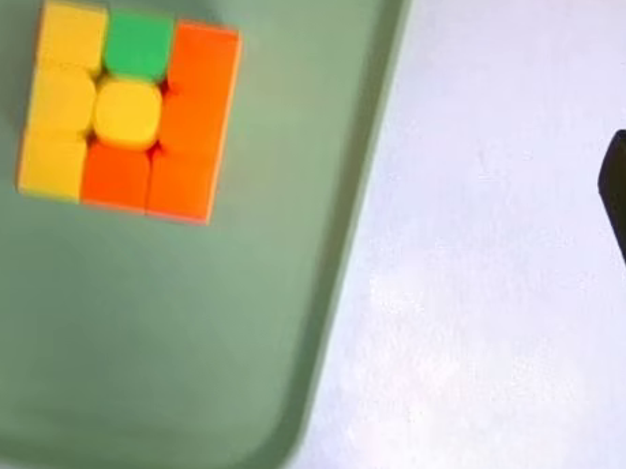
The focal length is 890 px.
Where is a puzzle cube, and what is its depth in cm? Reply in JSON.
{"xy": [130, 111], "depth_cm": 25.4}
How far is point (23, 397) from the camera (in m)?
0.32
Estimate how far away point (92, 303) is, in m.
0.32
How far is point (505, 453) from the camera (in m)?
0.33
